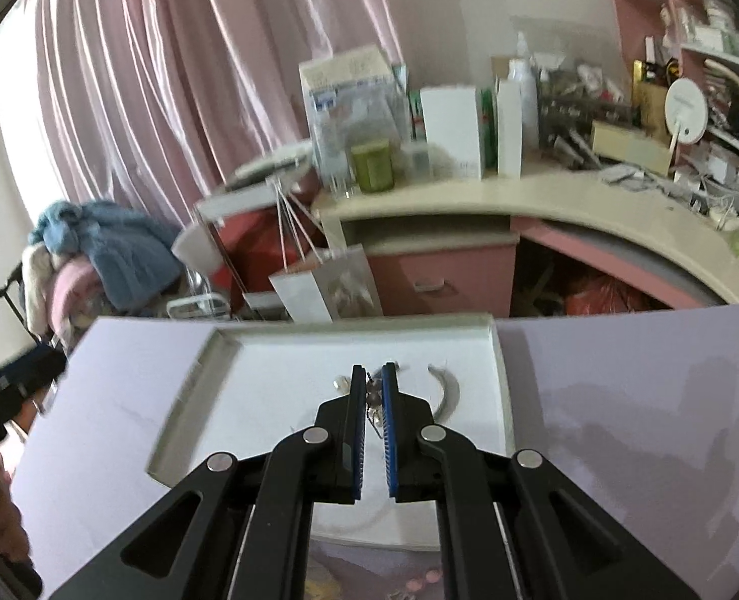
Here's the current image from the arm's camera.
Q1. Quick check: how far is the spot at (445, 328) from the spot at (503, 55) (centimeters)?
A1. About 84.1cm.

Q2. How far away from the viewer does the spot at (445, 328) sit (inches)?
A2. About 10.8in.

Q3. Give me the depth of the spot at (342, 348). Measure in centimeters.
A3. About 29.9cm.

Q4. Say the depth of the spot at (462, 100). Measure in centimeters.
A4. About 46.5cm.

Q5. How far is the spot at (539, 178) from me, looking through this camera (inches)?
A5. About 20.9in.

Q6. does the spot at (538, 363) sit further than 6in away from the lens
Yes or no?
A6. Yes.

